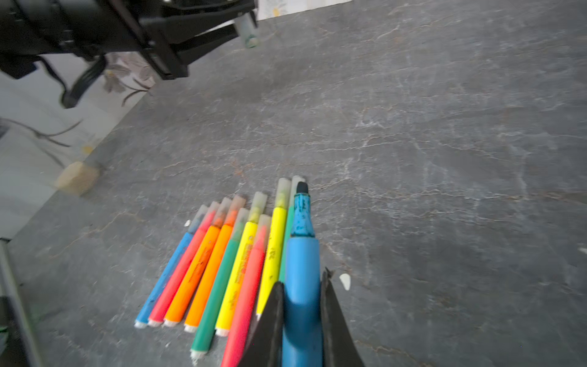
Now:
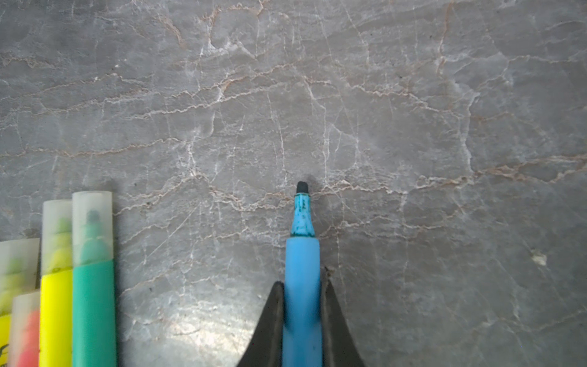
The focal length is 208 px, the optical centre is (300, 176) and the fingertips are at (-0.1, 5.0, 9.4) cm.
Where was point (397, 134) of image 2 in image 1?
[472, 169]
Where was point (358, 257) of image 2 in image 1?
[445, 229]
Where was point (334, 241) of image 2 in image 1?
[429, 219]
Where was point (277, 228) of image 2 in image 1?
[393, 208]
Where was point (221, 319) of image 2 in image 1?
[355, 249]
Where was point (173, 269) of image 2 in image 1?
[331, 220]
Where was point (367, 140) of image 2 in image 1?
[452, 171]
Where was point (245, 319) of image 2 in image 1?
[370, 251]
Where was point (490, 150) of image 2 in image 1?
[541, 183]
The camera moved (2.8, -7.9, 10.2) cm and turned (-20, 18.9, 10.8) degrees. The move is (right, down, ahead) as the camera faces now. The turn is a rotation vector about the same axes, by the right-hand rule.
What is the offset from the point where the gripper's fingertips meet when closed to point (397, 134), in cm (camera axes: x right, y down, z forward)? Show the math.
Match in image 1: (472, 169)
Lens distortion: small
Without the rotation = (472, 169) rotated by (20, -18.9, -10.8) degrees = (378, 77)
Shift in y = 77 − 134 = -57 px
Pixels from centre = 77 − 176 = -99 px
Depth = (focal length × move down − pixels from centre × move ahead) / shift = (208 × (-7.9) − (-99) × 10.2) / (-57) = (-1643.2 − (-1009.8)) / (-57) = -633.4 / (-57) = 11.1 cm
Right of the camera = (x − centre x) × depth / focal length = (397 − 300) × 11.1 / 208 = 5.2 cm
Down from the camera = (y − centre y) × depth / focal length = (134 − 176) × 11.1 / 208 = -2.2 cm
From the fingertips = (right, down, depth) − fingertips = (5.2, -2.2, 11.1) − (-0.1, 5.0, 9.4) = (5.3, -7.2, 1.7) cm
If I closed now, would that point be between the fingertips? no
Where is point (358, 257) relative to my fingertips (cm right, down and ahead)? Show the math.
Match in image 1: (445, 229)
Lens distortion: small
Without the rotation = (445, 229) rotated by (20, -18.9, -10.8) degrees = (359, 135)
Shift in y = 135 − 257 = -122 px
Pixels from centre = 135 − 176 = -41 px
Depth = (focal length × move down − pixels from centre × move ahead) / shift = (208 × (-7.9) − (-41) × 10.2) / (-122) = (-1643.2 − (-418.2)) / (-122) = -1225 / (-122) = 10.0 cm
Right of the camera ≈ 2.8 cm
Down from the camera ≈ 3.6 cm
From the fingertips = (right, down, depth) − fingertips = (2.8, 3.6, 10.0) − (-0.1, 5.0, 9.4) = (2.9, -1.4, 0.6) cm
If I closed now, would that point be between the fingertips? maybe
